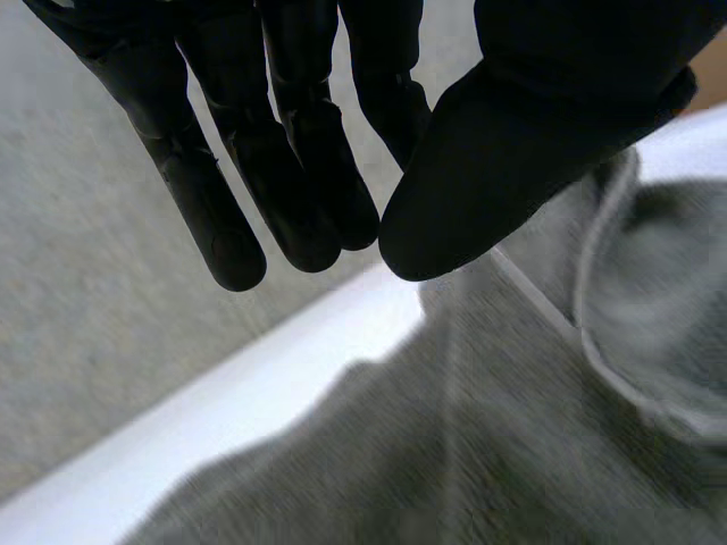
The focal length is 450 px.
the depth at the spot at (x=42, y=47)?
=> Approx. 59.0 centimetres.
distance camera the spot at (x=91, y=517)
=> Approx. 40.5 centimetres.
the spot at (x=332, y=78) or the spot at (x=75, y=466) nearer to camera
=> The spot at (x=75, y=466).
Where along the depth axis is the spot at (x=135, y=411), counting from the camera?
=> Approx. 62.3 centimetres.
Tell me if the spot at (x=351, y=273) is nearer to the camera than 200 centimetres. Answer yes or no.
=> Yes.
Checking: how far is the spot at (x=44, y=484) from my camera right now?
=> Approx. 54.8 centimetres.
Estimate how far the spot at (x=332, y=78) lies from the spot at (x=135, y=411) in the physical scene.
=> Approx. 62.1 centimetres.
